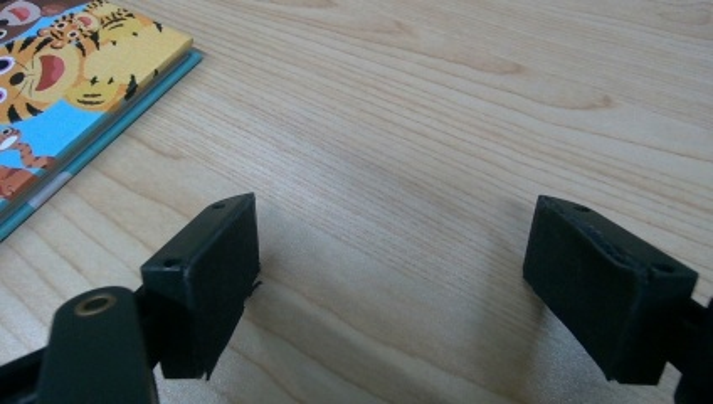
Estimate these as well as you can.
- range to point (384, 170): 11.8 centimeters
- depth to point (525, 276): 10.1 centimeters
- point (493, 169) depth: 11.8 centimeters
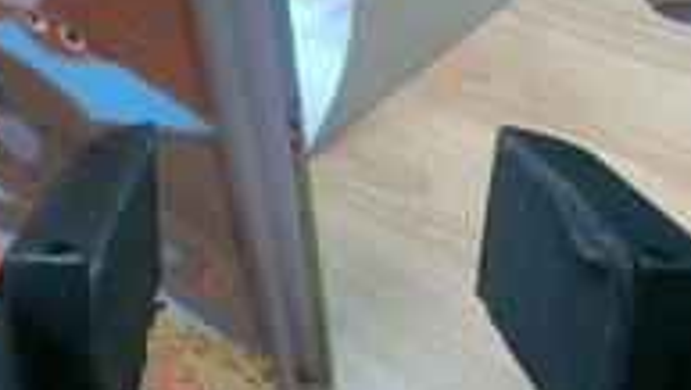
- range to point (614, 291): 7.6 centimeters
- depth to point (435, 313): 23.7 centimeters
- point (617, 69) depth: 31.4 centimeters
